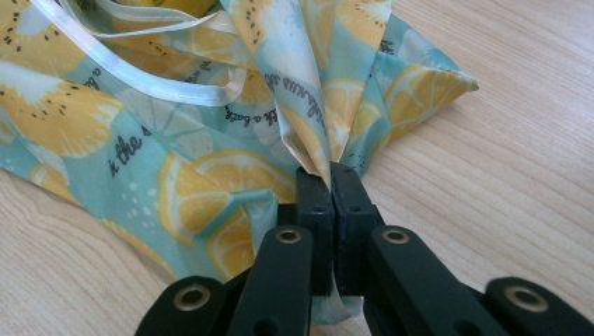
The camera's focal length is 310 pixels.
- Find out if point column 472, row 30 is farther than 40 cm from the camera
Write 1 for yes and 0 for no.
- 0
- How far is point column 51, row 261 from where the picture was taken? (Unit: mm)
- about 114 mm
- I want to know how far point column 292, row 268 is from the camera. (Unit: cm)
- about 6.2 cm
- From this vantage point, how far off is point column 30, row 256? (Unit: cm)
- about 11.5 cm
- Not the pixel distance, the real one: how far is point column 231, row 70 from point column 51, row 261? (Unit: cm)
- about 10.5 cm
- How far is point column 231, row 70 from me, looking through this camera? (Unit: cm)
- about 13.8 cm
